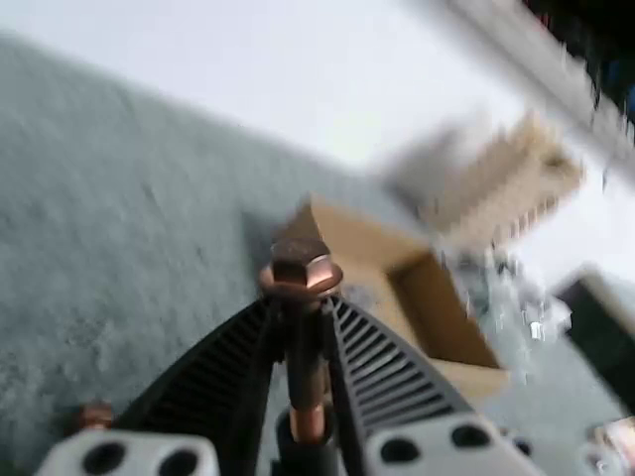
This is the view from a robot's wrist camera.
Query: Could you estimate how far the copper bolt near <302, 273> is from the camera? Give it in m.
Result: 0.102 m
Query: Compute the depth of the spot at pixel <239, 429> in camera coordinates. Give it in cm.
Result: 8.2 cm
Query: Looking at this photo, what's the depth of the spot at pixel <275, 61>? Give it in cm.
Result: 45.0 cm
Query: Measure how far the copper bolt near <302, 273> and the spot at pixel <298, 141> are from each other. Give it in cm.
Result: 44.5 cm
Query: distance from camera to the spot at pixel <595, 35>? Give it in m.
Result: 0.675 m
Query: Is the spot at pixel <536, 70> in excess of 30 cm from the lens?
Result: Yes
